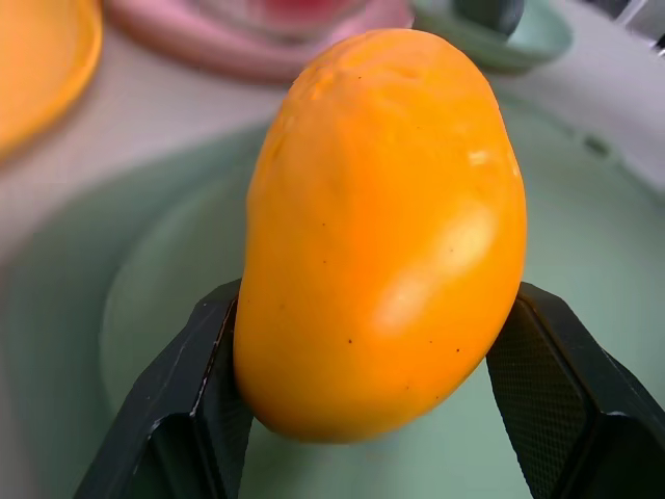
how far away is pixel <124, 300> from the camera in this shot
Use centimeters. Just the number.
11.5

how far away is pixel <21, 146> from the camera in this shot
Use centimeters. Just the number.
14.4

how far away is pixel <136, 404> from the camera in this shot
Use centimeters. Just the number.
6.1

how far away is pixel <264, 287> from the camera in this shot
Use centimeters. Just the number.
6.5

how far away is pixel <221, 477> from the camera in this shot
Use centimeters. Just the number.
6.5

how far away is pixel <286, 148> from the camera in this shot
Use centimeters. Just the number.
7.0

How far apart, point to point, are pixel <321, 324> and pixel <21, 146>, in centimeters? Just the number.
14.8

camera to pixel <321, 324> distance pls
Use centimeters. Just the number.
6.0

